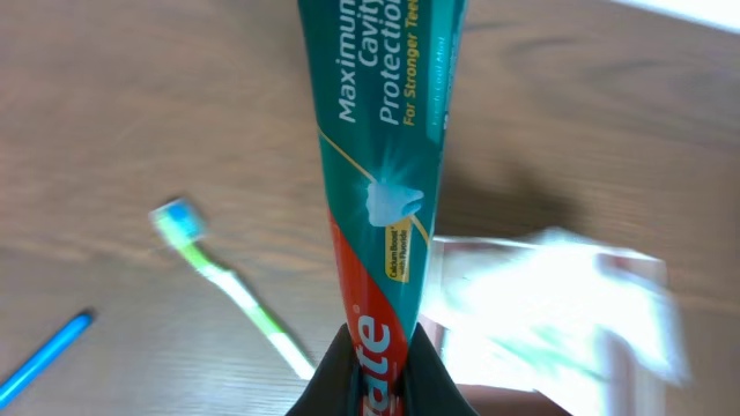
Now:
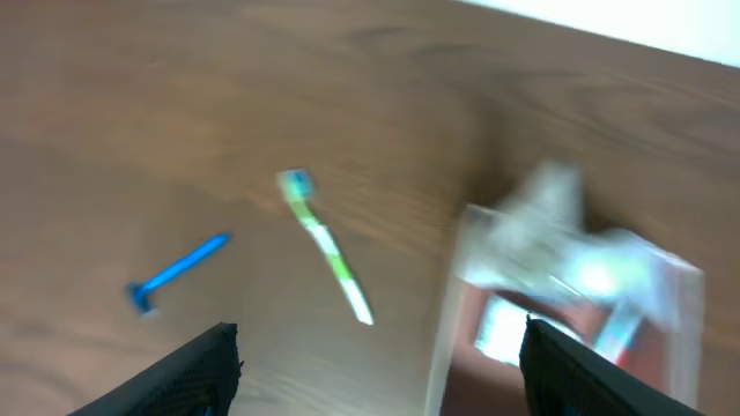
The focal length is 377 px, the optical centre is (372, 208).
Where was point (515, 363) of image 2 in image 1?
[483, 385]
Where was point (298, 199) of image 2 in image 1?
[187, 242]
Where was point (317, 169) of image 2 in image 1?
[205, 193]
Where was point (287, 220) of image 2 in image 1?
[178, 271]
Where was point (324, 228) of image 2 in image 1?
[231, 274]
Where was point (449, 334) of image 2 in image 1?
hidden
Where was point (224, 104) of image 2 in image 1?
[32, 113]
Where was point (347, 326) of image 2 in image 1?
[287, 388]
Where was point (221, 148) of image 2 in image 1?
[46, 184]
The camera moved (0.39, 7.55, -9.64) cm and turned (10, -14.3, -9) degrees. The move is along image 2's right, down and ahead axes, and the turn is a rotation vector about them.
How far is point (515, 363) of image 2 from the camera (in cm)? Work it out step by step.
Match in image 1: (483, 385)
Lens distortion: small
Corrected for the turn = (483, 385) rotated by (-10, 14.3, 9) degrees = (573, 529)
Shift in y = 529 - 363 = 166 px
Pixels from centre = 529 - 208 = 321 px
Depth = (focal length * move down - pixels from centre * move ahead) / shift = (377 * 7.55 - 321 * (-9.64)) / 166 = (2846.35 - (-3094.44)) / 166 = 5940.79 / 166 = 35.8 cm
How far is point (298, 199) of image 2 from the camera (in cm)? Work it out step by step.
Match in image 1: (187, 242)
Lens distortion: small
Corrected for the turn = (187, 242) rotated by (-10, 14.3, 9) degrees = (282, 283)
Shift in y = 283 - 199 = 84 px
Pixels from centre = 283 - 208 = 75 px
Depth = (focal length * move down - pixels from centre * move ahead) / shift = (377 * 7.55 - 75 * (-9.64)) / 84 = (2846.35 - (-723)) / 84 = 3569.35 / 84 = 42.5 cm
